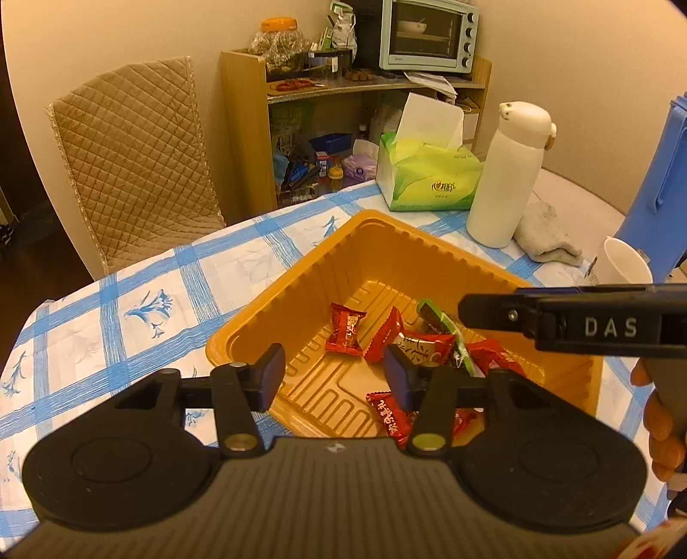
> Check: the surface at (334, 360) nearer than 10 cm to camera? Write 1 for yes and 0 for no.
0
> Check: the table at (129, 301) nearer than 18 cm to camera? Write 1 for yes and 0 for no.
0
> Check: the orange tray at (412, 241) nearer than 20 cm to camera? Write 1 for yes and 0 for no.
0
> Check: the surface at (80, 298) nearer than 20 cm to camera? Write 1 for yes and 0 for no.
0
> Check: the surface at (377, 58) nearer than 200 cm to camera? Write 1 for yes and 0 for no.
1
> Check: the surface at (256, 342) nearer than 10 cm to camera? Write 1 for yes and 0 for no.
0
